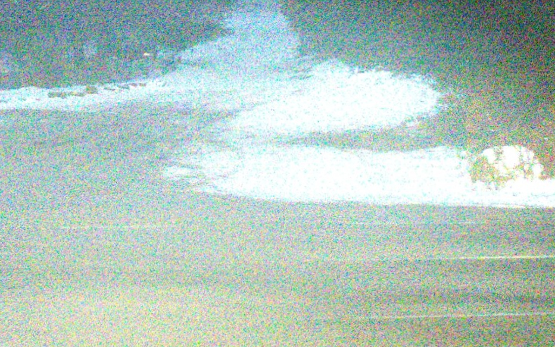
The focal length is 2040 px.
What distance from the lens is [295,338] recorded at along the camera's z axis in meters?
11.3

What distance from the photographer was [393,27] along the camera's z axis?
134ft

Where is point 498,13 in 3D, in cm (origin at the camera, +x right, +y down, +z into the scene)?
(434, -312, 4031)

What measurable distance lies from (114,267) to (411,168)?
17762mm

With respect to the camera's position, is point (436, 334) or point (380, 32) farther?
point (380, 32)

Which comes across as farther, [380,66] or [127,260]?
[380,66]

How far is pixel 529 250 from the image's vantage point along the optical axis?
1635cm

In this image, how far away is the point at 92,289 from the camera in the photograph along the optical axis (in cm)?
1357

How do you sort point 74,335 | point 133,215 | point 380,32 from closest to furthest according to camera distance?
point 74,335
point 133,215
point 380,32

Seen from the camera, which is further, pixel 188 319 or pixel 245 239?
pixel 245 239

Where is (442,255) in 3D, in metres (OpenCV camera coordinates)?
(1.30, 0.64, 16.23)

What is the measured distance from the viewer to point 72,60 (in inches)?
3007

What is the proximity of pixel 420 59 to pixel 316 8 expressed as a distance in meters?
2.35

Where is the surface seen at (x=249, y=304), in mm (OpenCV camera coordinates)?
(-175, 813, 12824)

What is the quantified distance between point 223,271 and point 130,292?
5.33 feet

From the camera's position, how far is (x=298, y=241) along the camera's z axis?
55.1 feet

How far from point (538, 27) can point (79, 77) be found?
1480 inches

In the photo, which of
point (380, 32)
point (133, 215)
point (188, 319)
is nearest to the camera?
point (188, 319)

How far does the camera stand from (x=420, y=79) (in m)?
41.1

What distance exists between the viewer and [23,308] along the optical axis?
12.7 meters

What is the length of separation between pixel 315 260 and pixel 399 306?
298 centimetres

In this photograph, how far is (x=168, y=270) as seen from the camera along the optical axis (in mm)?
14978

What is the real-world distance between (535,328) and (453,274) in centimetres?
273
